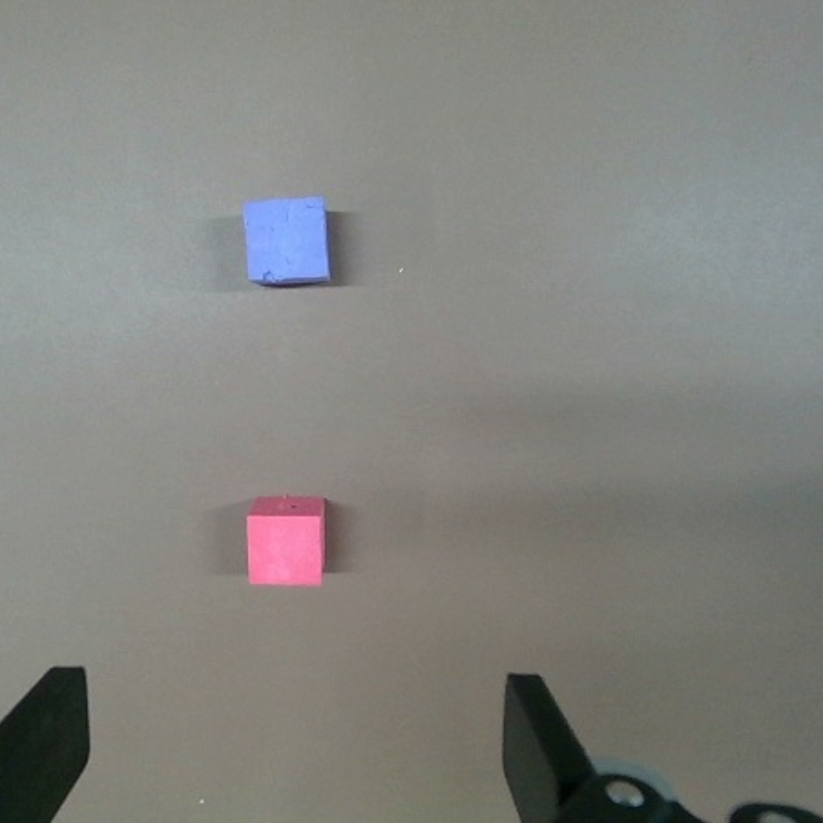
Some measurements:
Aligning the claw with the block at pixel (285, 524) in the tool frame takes 36 millimeters to the left and 37 millimeters down.
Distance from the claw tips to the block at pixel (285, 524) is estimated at 409 millimeters.
